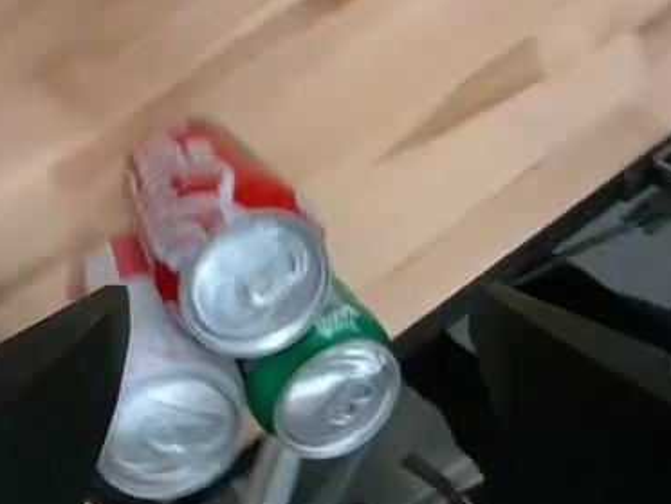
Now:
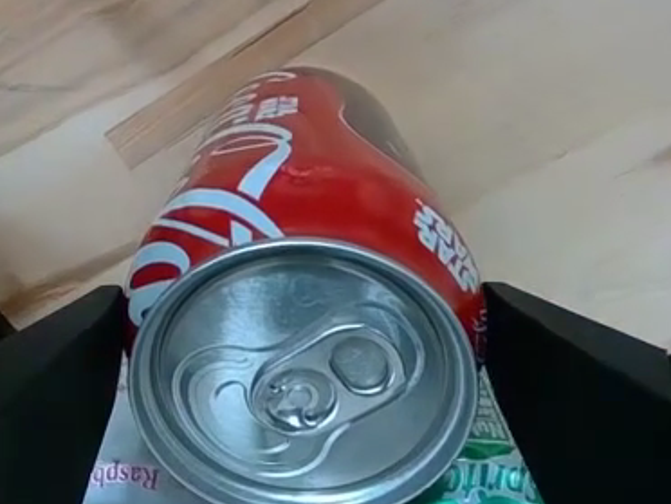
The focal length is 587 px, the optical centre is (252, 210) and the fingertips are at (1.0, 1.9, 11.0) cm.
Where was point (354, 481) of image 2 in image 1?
[286, 322]
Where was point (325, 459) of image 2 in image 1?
[273, 314]
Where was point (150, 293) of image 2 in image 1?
[181, 253]
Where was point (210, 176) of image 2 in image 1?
[190, 189]
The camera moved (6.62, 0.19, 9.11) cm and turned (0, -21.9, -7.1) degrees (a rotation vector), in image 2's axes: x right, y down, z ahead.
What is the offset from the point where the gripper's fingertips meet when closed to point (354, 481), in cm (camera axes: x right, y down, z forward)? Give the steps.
Match in image 1: (286, 322)
Lens distortion: small
With the camera's turn undone = (286, 322) rotated by (0, 21.9, 7.1) degrees = (511, 352)
Parallax in x = 511 - 354 = 157 px
Pixels from centre = 511 - 252 = 259 px
Depth = (focal length * move right - pixels from centre * move ahead) / parallax = (587 * 6.62 - 259 * 9.11) / 157 = (3885.94 - 2359.49) / 157 = 1526.45 / 157 = 9.7 cm
Right of the camera = (x - centre x) * depth / focal length = (354 - 252) * 9.7 / 587 = 1.7 cm
Down from the camera = (y - centre y) * depth / focal length = (481 - 210) * 9.7 / 587 = 4.5 cm
Offset = (right, down, depth) - fingertips = (1.7, 4.5, 9.7) - (1.0, 1.9, 11.0) = (0.7, 2.6, -1.3) cm
Between the fingers? no
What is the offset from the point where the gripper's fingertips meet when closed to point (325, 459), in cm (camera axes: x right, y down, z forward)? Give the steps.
Match in image 1: (273, 314)
Lens distortion: small
With the camera's turn undone = (273, 314) rotated by (0, 21.9, 7.1) degrees = (497, 340)
Parallax in x = 497 - 325 = 172 px
Pixels from centre = 497 - 252 = 245 px
Depth = (focal length * move right - pixels from centre * move ahead) / parallax = (587 * 6.62 - 245 * 9.11) / 172 = (3885.94 - 2231.95) / 172 = 1653.99 / 172 = 9.6 cm
Right of the camera = (x - centre x) * depth / focal length = (325 - 252) * 9.6 / 587 = 1.2 cm
Down from the camera = (y - centre y) * depth / focal length = (459 - 210) * 9.6 / 587 = 4.1 cm
Offset = (right, down, depth) - fingertips = (1.2, 4.1, 9.6) - (1.0, 1.9, 11.0) = (0.2, 2.2, -1.4) cm
Between the fingers? maybe
